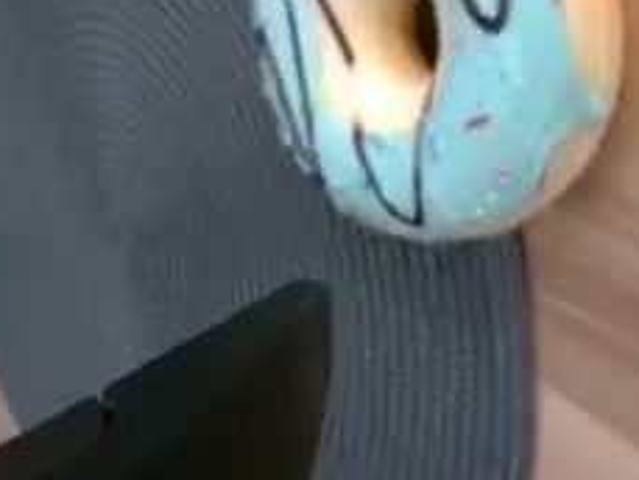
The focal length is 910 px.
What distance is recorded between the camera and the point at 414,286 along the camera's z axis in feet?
0.74

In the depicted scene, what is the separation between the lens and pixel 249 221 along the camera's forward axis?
0.28 meters

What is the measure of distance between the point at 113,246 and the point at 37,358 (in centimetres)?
11.3

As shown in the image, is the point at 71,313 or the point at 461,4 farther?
the point at 71,313

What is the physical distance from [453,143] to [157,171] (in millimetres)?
168

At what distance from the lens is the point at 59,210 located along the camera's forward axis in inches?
15.05

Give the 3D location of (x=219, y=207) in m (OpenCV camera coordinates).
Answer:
(-0.029, -0.010, 0.289)

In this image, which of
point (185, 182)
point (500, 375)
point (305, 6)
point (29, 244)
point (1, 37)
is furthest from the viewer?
point (29, 244)

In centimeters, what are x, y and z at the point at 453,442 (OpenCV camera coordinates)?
(3.4, 5.1, 23.2)

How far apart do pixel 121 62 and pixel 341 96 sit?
15.1 cm

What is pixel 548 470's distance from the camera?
0.21 meters

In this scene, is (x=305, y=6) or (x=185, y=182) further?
(x=185, y=182)

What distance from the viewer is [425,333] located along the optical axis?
228 millimetres

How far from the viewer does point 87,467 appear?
0.07 m

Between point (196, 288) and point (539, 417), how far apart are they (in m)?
0.14

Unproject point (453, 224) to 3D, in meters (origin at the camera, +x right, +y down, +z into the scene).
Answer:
(0.026, -0.003, 0.173)

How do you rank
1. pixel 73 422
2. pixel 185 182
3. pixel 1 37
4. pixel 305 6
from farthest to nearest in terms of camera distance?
1. pixel 1 37
2. pixel 185 182
3. pixel 305 6
4. pixel 73 422

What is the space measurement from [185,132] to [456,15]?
5.98 inches

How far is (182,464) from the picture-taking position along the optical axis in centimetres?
7.4

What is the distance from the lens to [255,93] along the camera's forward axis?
260 millimetres

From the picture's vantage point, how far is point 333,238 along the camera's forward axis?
248 mm

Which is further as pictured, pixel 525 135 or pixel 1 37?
pixel 1 37

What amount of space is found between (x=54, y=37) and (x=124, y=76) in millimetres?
47
